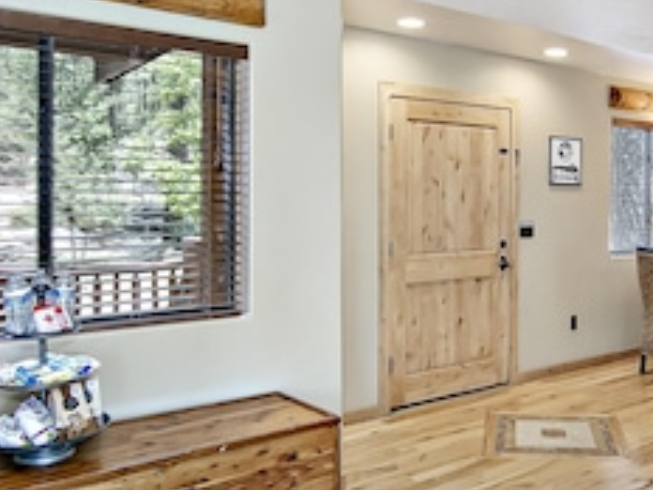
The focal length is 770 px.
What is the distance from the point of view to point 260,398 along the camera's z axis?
3159 millimetres

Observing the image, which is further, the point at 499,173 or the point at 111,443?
the point at 499,173

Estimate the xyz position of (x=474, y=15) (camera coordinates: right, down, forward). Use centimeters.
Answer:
(83, -124, 423)

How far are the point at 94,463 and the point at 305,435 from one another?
66 centimetres

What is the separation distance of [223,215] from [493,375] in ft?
8.99

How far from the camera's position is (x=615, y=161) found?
20.5ft

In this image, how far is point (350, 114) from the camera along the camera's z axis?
469 centimetres

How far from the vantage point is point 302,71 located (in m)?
3.34

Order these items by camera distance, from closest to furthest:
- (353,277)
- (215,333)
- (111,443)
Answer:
1. (111,443)
2. (215,333)
3. (353,277)

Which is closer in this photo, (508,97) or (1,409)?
(1,409)

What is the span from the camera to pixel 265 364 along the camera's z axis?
3.26 meters

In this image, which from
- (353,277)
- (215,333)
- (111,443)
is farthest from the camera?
(353,277)

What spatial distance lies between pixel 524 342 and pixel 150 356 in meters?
3.21

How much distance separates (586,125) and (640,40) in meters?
1.04

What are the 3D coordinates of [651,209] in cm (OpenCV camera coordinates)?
(291, -32, 647)

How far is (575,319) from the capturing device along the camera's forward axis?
576 centimetres

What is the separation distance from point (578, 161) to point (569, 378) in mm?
1658

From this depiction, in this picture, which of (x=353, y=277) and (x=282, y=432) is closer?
(x=282, y=432)

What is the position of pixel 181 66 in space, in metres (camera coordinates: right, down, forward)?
(-0.50, -0.66, 3.16)

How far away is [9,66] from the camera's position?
2.85m

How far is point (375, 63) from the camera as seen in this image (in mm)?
4763

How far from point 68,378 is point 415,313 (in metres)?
2.75

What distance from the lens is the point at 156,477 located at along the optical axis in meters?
2.46
